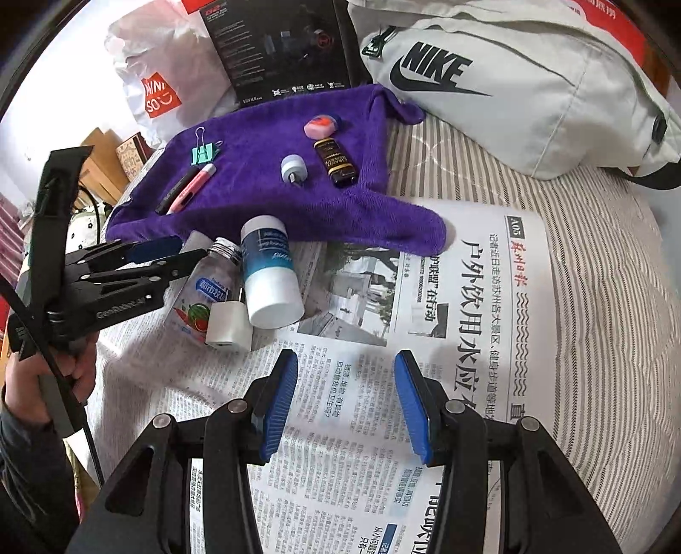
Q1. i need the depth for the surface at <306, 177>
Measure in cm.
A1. 22.4

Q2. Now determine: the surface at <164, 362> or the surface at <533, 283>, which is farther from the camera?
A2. surface at <164, 362>

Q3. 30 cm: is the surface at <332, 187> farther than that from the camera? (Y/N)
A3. N

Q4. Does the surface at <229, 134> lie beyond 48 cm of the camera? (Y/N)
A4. N

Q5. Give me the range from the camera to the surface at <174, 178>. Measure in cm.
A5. 29.9

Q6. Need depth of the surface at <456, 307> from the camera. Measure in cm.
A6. 15.7

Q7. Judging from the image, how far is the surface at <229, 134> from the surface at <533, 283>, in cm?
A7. 40.7

